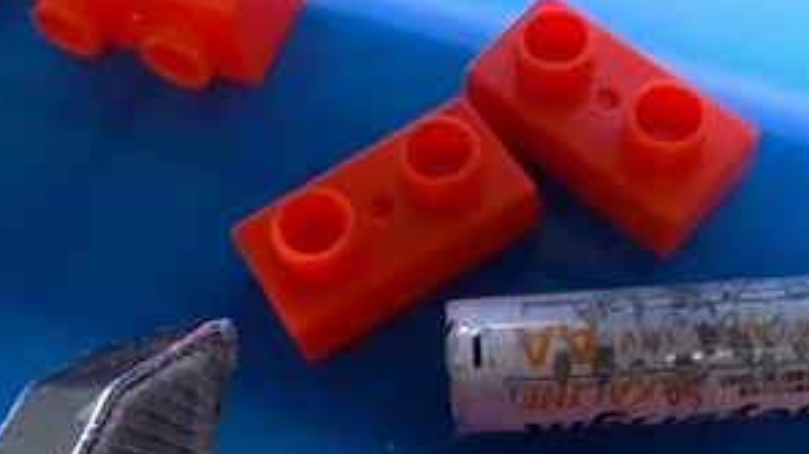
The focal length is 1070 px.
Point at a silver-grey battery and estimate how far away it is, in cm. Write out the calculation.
Pixel: (685, 354)
Opposite edges: (687, 285), (695, 418)
Apparent span = √((695 - 687)² + (418 - 285)²) = 133 px
Physical span ≈ 1.4 cm
Distance from the camera = focal length × physical span / apparent span = 1070 × 1.4 / 133 = 11.3 cm
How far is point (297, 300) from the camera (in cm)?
12.2
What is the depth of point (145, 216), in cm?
13.6
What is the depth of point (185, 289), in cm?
13.2
